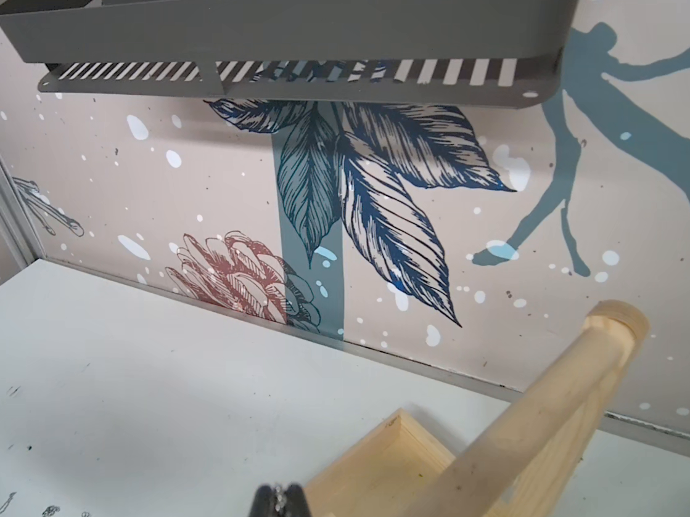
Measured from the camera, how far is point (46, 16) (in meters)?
0.271

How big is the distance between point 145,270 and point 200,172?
0.770 feet

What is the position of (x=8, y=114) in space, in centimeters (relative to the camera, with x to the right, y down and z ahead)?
(-52.3, -21.1, 57.6)

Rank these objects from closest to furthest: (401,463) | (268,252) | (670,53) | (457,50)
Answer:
(457,50), (670,53), (401,463), (268,252)

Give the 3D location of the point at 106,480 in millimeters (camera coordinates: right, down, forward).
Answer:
(-247, 215, 390)

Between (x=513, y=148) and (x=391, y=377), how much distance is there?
0.863 feet

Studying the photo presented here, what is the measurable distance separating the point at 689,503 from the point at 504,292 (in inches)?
8.63

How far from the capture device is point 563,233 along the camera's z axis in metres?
0.424

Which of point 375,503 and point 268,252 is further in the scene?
point 268,252

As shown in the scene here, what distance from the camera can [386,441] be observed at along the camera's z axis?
0.423m

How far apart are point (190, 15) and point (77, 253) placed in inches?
24.74

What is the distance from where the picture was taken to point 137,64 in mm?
289

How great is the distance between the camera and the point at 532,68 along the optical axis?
9.41 inches

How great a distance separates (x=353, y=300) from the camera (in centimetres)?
54.4

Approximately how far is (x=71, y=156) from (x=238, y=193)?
29.5cm

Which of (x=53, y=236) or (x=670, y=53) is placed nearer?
(x=670, y=53)

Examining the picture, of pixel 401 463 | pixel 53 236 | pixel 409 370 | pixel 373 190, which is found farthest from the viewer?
pixel 53 236

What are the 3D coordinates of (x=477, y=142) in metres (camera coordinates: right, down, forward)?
(0.117, -0.098, 0.405)

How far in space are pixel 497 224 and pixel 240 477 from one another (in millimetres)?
348

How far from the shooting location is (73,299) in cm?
61.1

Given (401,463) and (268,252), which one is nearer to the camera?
(401,463)

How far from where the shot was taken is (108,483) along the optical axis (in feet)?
1.276

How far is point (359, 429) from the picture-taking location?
0.449 metres
